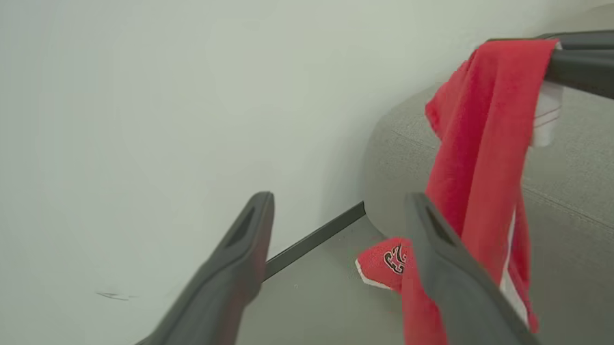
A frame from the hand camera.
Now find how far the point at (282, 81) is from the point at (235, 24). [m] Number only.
0.116
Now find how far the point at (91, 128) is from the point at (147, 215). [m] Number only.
0.155
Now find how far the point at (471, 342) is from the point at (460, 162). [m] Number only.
0.139
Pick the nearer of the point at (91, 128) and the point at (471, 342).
point at (471, 342)
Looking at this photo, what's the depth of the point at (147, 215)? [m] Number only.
0.536
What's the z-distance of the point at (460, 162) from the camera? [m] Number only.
0.185
